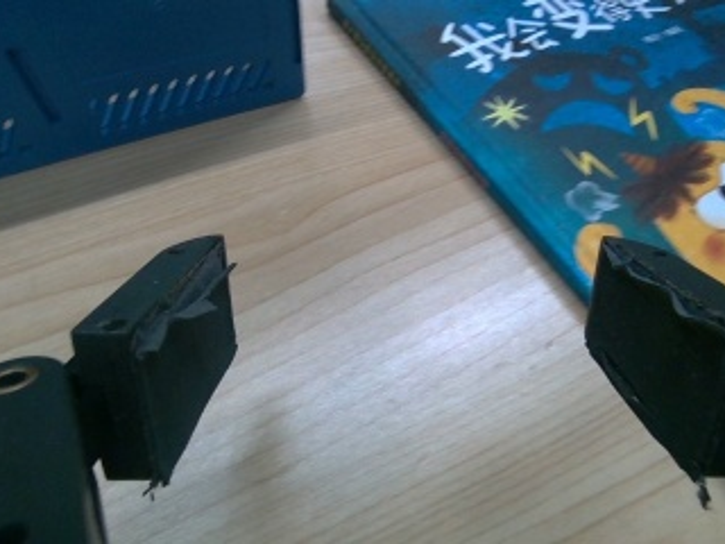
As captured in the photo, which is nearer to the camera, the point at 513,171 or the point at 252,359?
the point at 252,359

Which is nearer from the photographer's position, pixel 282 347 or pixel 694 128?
pixel 282 347

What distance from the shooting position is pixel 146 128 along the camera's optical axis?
0.580 ft

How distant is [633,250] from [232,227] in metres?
0.117

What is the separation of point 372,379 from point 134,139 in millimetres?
122

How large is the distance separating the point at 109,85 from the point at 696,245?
0.635ft

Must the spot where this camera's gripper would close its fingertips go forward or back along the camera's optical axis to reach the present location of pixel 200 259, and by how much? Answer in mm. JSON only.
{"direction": "back", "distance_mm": 23}

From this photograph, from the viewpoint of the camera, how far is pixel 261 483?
0.393 feet

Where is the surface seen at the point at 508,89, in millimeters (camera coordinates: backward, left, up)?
(-189, -57, 71)

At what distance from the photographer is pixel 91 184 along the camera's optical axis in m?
0.168

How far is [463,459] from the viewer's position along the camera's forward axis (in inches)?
4.87

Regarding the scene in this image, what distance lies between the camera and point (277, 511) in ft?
0.383

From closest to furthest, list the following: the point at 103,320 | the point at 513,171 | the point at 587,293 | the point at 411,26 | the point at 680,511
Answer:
the point at 103,320, the point at 680,511, the point at 587,293, the point at 513,171, the point at 411,26

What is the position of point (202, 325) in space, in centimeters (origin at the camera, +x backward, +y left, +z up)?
(-8.5, 2.7, -0.9)

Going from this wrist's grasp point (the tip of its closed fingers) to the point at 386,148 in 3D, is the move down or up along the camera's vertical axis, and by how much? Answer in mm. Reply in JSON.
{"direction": "up", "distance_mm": 47}

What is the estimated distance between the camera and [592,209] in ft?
0.518

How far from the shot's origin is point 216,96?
0.179 meters

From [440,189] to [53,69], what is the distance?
0.412 feet

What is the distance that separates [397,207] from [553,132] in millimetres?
66

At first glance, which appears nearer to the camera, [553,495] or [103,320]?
[103,320]

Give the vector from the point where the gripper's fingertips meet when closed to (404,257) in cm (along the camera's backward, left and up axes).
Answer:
(-4.5, 0.1, 0.7)

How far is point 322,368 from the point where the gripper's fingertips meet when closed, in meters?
0.043

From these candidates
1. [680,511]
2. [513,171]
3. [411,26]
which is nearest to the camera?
[680,511]

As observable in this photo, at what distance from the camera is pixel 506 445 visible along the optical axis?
0.412 feet

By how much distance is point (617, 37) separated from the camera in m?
0.210

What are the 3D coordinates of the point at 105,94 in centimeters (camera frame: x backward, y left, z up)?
(-16.1, 8.3, 5.7)

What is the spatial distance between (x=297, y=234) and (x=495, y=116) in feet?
0.282
